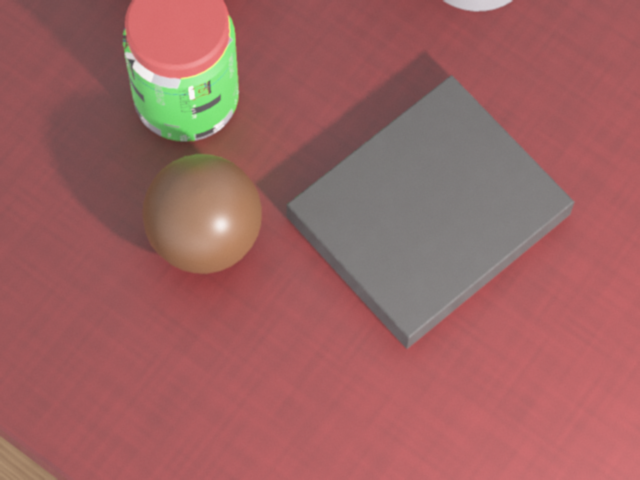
Question: How far from the spot at column 538, row 278 is the jar seen at column 181, row 66? [cm] Roughly is fine.
Answer: Approximately 24 cm.

Question: How far does the box seen at column 429, row 210 lie from the point of view of this shot? [cm] Roughly is fine.
Answer: Around 109 cm.

Question: How far does the ball seen at column 202, row 213 lie from the point of view of this shot? [cm] Roughly is fine.
Answer: Looks like 104 cm.

Question: Can you estimate how far the spot at column 333, row 95 is from the box seen at column 429, row 210? [cm] Roughly is fine.
Answer: Approximately 10 cm.

Question: Checking: how far is the jar seen at column 181, row 66 from my camera right now? [cm] Roughly is fine.
Answer: Approximately 104 cm.

Question: Depth of the spot at column 487, row 7 from the viewer? [cm] Roughly is fine.
Answer: Depth: 116 cm.

